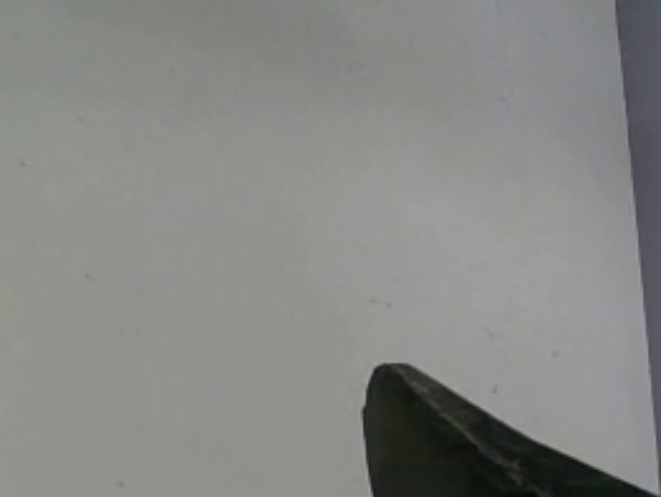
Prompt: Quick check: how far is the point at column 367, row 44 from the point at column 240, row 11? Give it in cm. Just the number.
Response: 10.6

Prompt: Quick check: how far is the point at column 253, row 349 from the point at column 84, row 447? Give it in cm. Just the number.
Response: 11.2

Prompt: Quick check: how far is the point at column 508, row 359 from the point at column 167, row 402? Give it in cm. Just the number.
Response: 29.4

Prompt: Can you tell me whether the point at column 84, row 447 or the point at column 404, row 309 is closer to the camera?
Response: point at column 84, row 447

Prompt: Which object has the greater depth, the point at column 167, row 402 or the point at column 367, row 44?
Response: point at column 367, row 44

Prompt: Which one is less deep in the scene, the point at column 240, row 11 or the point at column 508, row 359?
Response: point at column 240, row 11

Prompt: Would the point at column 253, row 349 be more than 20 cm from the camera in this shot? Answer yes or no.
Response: Yes

